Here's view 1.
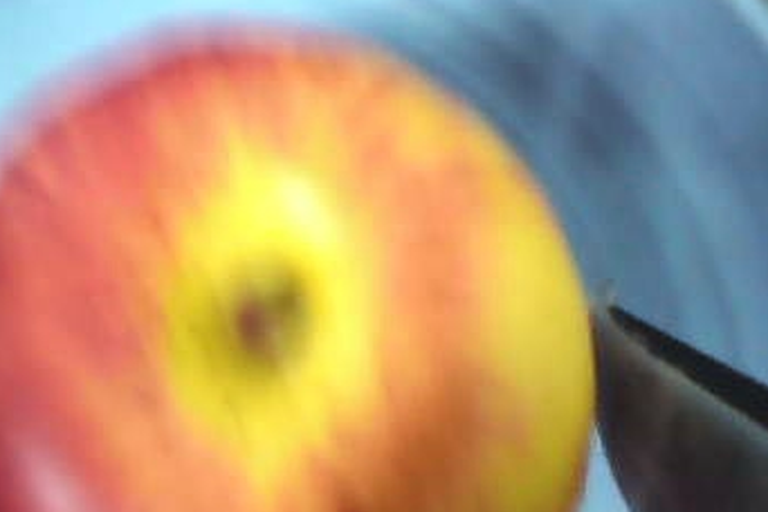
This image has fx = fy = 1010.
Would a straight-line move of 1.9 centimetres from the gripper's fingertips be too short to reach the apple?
Yes

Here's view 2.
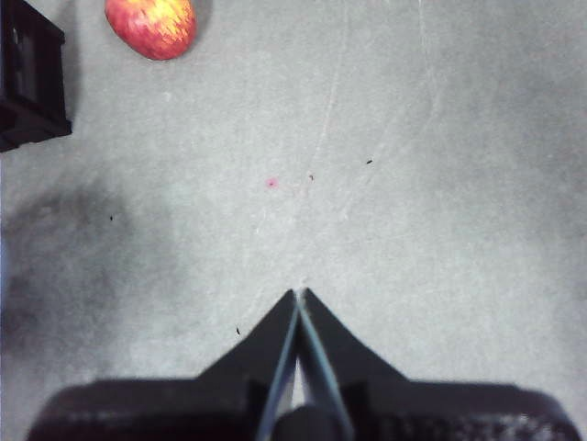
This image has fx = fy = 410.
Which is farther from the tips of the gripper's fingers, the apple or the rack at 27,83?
rack

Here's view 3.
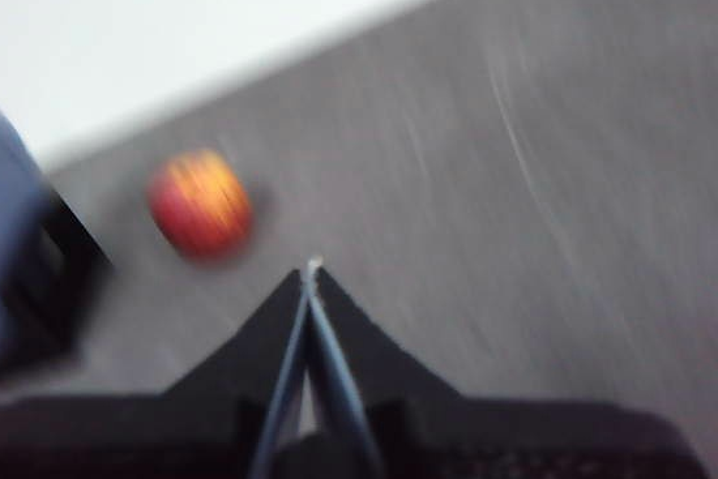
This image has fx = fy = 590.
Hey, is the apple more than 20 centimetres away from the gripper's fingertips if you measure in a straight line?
Yes

